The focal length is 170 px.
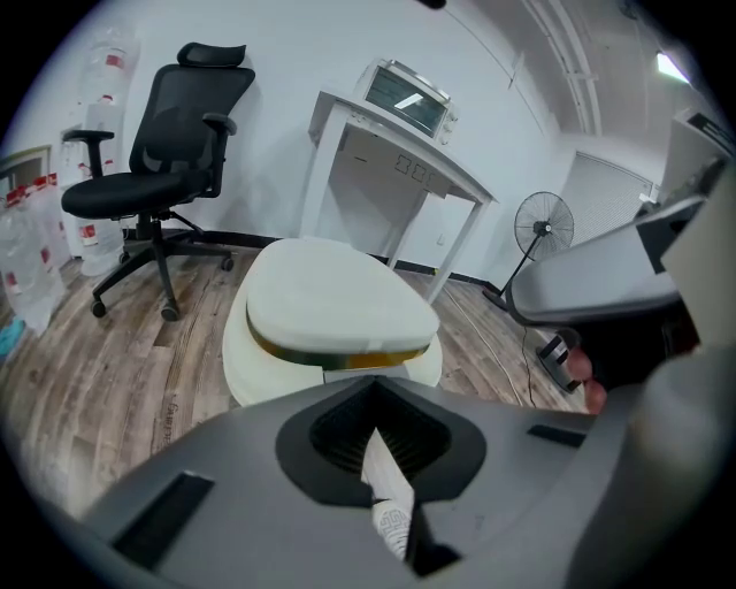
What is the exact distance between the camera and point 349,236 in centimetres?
116.2

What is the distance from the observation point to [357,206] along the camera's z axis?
105.4 centimetres

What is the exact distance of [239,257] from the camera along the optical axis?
82.1cm

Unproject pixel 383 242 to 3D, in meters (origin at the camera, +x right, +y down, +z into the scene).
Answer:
(0.086, -0.395, 1.289)

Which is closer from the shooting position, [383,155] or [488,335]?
[383,155]

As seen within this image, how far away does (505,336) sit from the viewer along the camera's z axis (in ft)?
3.912

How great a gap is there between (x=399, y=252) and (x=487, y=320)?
0.935 meters

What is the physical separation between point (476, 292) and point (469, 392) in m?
1.512

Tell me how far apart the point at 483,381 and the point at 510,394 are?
7.63 inches

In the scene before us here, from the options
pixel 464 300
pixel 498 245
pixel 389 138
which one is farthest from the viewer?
pixel 498 245

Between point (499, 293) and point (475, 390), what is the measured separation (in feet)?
6.416

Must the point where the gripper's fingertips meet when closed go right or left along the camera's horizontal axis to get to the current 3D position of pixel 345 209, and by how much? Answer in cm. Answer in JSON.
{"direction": "left", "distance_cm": 17.9}

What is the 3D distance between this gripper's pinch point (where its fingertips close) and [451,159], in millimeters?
716

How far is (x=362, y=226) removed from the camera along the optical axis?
115.2cm

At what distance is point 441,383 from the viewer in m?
0.624

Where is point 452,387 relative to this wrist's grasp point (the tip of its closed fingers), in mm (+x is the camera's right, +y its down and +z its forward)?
(320, 329, 514)

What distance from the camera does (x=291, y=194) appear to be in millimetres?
866

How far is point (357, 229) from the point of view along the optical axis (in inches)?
45.36

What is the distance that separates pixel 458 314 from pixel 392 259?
0.646 meters

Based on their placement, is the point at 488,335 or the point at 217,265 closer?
the point at 217,265

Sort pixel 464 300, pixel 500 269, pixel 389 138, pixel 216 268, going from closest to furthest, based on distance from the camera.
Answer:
pixel 389 138 < pixel 216 268 < pixel 464 300 < pixel 500 269

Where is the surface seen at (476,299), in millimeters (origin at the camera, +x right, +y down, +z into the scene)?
(1077, 61, 1635)

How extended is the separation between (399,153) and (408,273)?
99.8cm

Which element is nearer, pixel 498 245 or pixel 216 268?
pixel 216 268

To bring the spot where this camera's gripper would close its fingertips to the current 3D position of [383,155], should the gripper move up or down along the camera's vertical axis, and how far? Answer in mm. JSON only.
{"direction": "up", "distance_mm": 631}

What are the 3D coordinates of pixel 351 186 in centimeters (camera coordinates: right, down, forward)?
(-12.9, -65.7, 96.3)

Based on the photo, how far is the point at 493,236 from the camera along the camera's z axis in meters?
1.716
